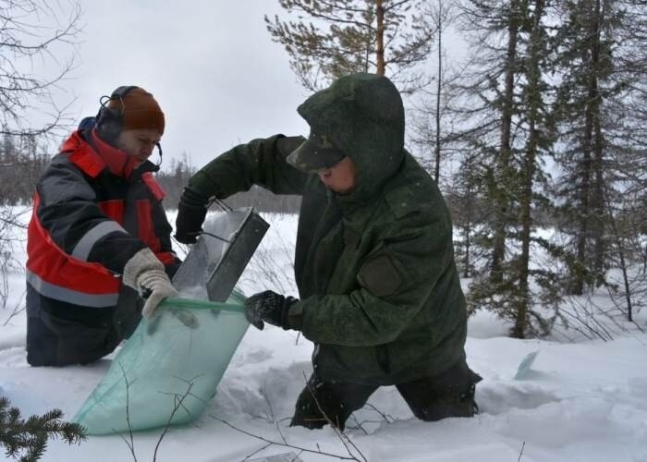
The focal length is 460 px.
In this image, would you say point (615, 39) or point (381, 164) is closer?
point (381, 164)

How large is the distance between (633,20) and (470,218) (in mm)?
5344

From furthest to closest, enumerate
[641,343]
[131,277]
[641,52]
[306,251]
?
[641,52]
[641,343]
[306,251]
[131,277]

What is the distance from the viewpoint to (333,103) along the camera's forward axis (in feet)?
6.02

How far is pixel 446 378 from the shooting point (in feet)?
7.32

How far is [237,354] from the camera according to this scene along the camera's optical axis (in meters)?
3.37

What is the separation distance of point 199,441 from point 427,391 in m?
1.10

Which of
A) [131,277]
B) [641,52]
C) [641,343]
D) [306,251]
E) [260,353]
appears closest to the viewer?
[131,277]

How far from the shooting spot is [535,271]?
6785 millimetres

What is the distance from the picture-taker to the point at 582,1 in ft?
28.6

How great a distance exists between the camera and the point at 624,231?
696cm

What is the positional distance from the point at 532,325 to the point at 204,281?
653cm

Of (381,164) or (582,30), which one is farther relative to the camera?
(582,30)

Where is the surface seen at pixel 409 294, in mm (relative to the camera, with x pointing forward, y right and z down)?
(1838, 349, 255)

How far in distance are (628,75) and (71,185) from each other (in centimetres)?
1109

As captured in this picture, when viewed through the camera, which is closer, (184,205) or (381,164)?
(381,164)

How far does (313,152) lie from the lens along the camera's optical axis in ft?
6.18

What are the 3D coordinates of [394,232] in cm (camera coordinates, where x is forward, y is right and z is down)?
(183, 28, 1)

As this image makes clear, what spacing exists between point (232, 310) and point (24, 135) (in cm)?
474

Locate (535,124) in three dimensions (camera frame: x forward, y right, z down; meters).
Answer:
(6.48, 3.01, -1.52)

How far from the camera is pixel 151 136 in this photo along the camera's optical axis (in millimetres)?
2555

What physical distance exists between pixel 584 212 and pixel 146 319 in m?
11.6

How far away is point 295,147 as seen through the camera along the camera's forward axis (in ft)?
8.00
